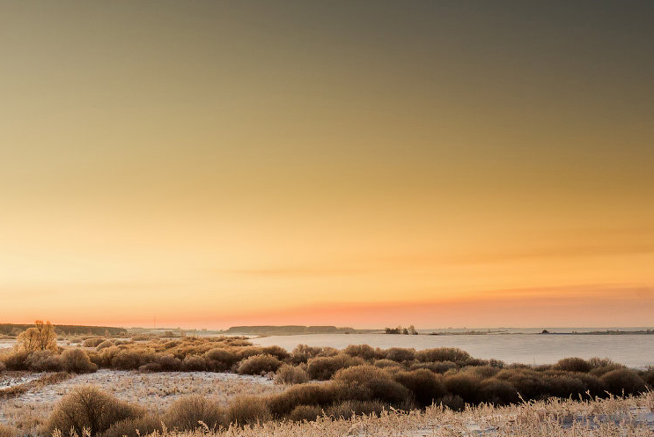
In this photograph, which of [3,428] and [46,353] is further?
[46,353]

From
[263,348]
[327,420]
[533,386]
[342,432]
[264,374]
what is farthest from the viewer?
[263,348]

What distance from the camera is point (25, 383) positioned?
3030 centimetres

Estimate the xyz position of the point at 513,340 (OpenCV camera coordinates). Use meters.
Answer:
(18.52, 12.45, 62.53)

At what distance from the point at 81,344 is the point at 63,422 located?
6238 centimetres

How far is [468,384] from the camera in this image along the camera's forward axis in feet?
78.0

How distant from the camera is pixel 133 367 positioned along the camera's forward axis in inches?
1634

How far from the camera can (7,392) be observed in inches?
1010

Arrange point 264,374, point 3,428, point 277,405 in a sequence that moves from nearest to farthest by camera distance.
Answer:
point 3,428, point 277,405, point 264,374

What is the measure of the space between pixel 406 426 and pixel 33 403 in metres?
17.8

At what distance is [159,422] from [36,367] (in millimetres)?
29273

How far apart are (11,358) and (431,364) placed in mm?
30123

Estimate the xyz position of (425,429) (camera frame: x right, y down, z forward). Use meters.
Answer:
(1.69, 3.71, 10.62)

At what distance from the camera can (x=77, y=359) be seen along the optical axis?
38.9m

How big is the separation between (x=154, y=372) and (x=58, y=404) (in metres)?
22.3

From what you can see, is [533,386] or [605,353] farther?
[605,353]

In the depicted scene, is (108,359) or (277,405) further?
(108,359)

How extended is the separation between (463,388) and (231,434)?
50.7 ft

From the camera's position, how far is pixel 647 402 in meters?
12.1

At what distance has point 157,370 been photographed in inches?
1550

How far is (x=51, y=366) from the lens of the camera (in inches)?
1541

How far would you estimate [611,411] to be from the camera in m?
11.1

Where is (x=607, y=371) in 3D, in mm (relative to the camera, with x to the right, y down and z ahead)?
(12917, 7196, 29363)
